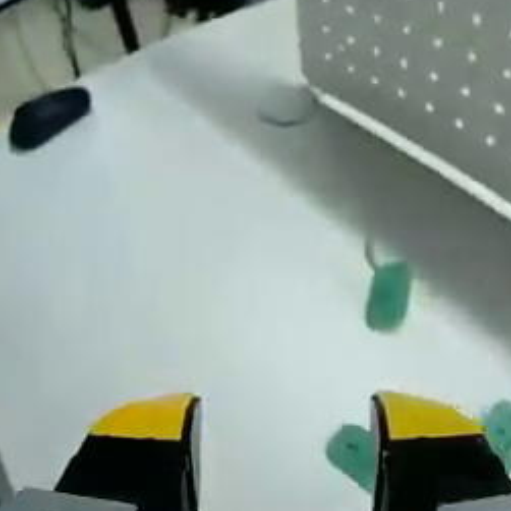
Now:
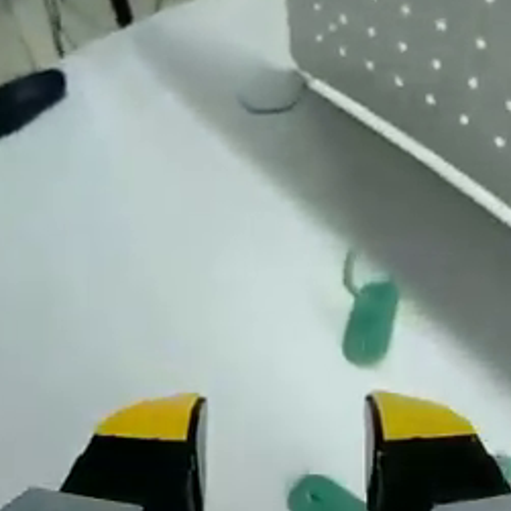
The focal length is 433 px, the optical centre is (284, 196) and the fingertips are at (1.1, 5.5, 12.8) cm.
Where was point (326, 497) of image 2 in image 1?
[363, 446]
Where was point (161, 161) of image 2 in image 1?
[188, 170]
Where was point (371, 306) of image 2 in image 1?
[388, 283]
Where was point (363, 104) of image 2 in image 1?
[372, 116]
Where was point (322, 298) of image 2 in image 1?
[343, 279]
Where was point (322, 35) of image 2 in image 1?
[331, 54]
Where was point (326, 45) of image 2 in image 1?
[335, 63]
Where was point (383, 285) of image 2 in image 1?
[398, 265]
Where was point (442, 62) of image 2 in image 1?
[439, 74]
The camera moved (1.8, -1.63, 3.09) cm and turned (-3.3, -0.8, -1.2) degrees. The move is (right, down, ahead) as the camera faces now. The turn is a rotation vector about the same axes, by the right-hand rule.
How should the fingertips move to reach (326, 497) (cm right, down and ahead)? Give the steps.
In image 1: (363, 446)
Lens distortion: too large to triangulate
Estimated depth ≈ 14.7 cm
Right of the camera ≈ 1.7 cm
Down from the camera ≈ 12.5 cm
Offset = (right, down, depth) - fingertips = (1.7, 12.5, 14.7) - (1.1, 5.5, 12.8) = (0.6, 7.0, 1.9) cm
Between the fingers? no
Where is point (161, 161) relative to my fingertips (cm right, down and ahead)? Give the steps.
In image 1: (188, 170)
Lens distortion: small
With the camera's turn undone = (188, 170) rotated by (3.3, 0.8, 1.2) degrees = (195, 143)
Shift in x = 195 - 161 = 34 px
Pixels from centre = 195 - 284 = -89 px
Depth = (focal length * move right - pixels from centre * move ahead) / shift = (433 * 1.8 - (-89) * 3.09) / 34 = (779.4 - (-275.01)) / 34 = 1054.41 / 34 = 31.0 cm
Right of the camera ≈ -9.0 cm
Down from the camera ≈ -2.6 cm
Offset = (right, down, depth) - fingertips = (-9.0, -2.6, 31.0) - (1.1, 5.5, 12.8) = (-10.1, -8.1, 18.2) cm
Between the fingers? no
